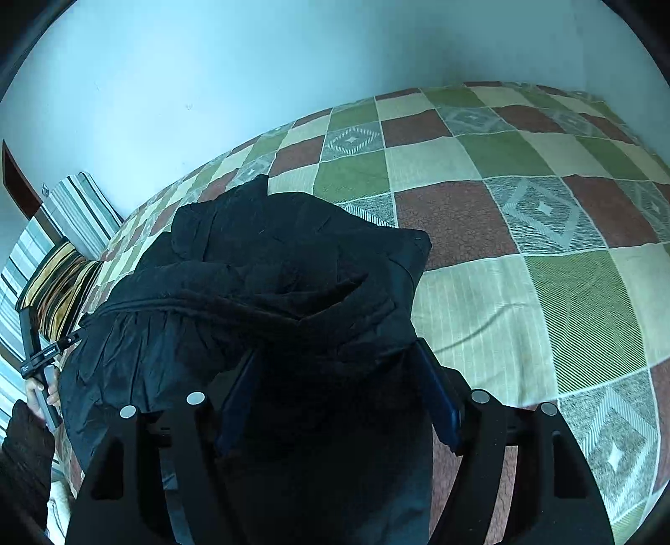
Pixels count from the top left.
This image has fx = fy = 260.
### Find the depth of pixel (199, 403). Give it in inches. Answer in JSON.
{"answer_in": 2.7}

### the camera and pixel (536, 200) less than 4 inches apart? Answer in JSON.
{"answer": false}

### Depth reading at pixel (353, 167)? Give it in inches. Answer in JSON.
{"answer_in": 12.6}

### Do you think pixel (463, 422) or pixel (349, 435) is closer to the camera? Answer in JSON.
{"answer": "pixel (463, 422)"}

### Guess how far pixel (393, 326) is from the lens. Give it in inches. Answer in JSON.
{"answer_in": 5.3}

